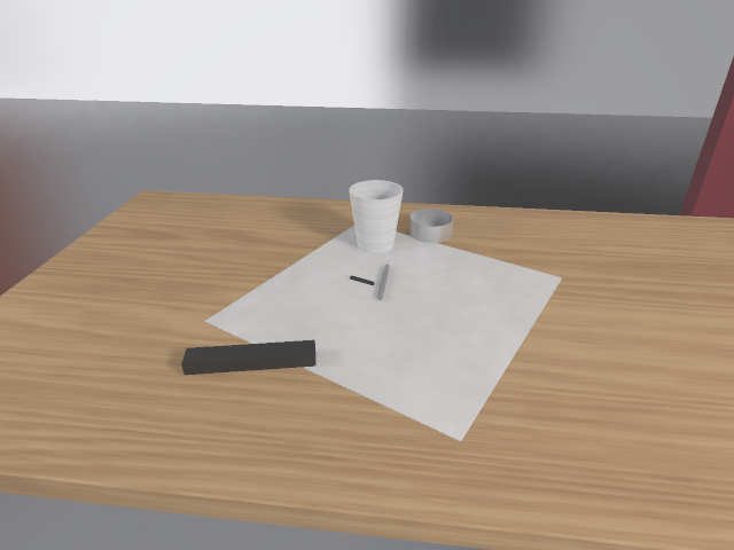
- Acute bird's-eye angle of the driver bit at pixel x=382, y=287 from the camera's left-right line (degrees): 82
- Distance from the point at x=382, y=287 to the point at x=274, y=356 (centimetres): 19
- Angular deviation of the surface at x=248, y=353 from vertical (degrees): 89
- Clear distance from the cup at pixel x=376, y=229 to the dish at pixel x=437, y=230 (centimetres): 3
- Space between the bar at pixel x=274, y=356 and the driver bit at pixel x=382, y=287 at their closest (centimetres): 12
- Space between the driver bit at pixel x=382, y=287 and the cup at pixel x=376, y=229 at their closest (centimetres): 4
